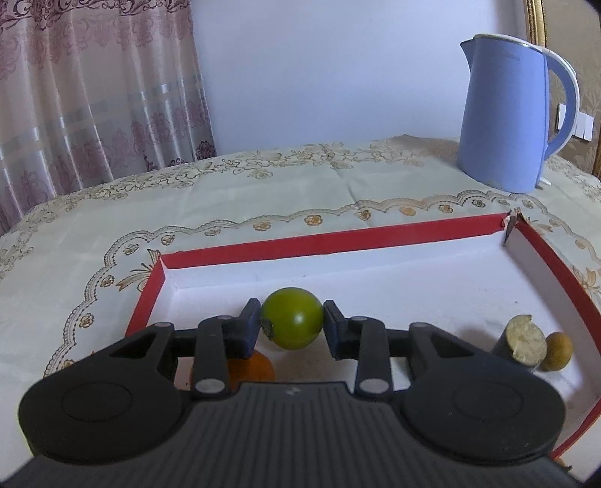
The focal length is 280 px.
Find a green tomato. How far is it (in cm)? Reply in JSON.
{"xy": [292, 318], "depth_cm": 13.4}
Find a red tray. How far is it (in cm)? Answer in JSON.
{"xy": [338, 240], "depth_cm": 20.6}
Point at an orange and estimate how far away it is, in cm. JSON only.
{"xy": [255, 369], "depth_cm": 12.1}
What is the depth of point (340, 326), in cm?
10.9
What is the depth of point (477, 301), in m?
0.17
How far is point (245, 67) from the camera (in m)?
0.93
